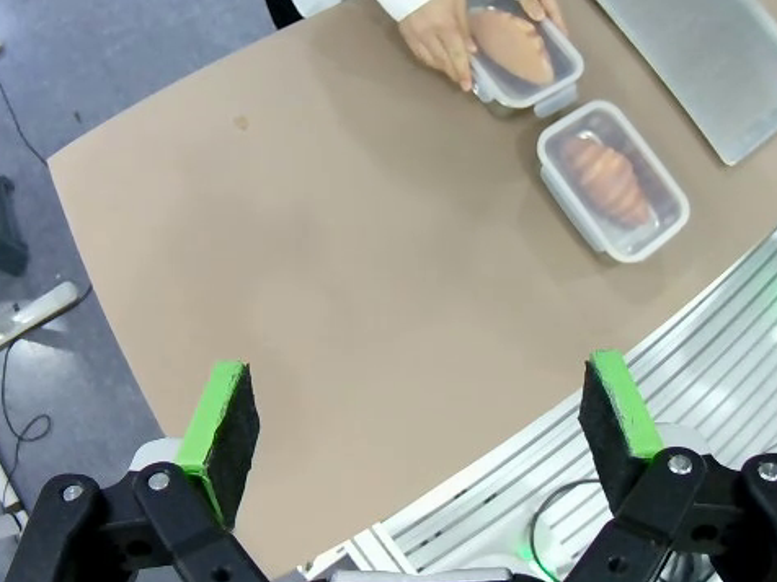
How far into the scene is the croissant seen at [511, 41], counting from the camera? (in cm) approx. 71.6cm
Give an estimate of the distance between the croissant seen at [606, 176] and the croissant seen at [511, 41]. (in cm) approx. 20.5cm
